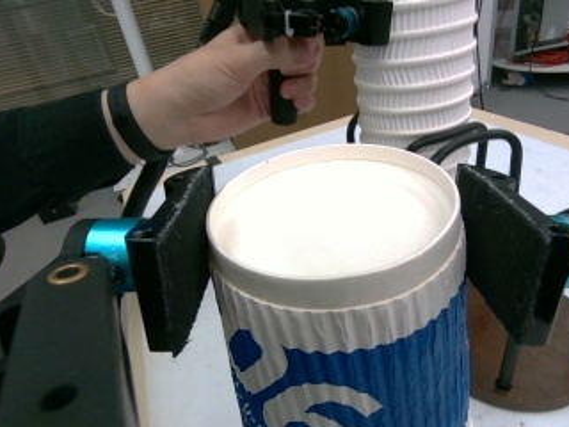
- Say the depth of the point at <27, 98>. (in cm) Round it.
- 223 cm
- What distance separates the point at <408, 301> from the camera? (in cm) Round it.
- 7 cm
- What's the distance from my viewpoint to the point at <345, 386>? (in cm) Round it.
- 8 cm
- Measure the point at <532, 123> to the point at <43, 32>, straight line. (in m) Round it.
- 2.67 m
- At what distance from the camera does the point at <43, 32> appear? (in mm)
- 2103 mm
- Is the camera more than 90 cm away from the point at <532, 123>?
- yes
